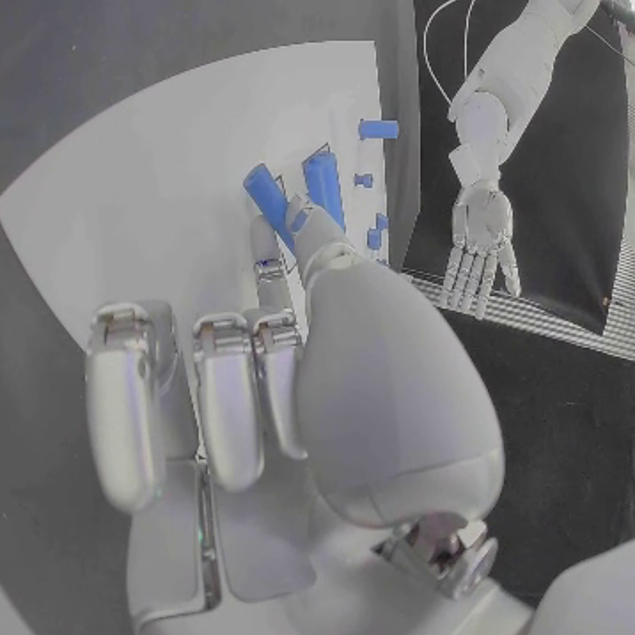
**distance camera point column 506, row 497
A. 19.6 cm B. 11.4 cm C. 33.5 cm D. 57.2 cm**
D.

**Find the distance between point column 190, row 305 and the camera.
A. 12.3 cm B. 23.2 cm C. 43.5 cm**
A.

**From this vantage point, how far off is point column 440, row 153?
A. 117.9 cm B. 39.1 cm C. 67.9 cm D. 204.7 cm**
C.

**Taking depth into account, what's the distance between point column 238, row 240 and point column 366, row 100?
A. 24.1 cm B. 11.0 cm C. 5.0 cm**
A.

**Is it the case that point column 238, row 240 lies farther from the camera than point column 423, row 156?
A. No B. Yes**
A.

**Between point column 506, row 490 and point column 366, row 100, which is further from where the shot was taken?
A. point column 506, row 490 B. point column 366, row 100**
A.

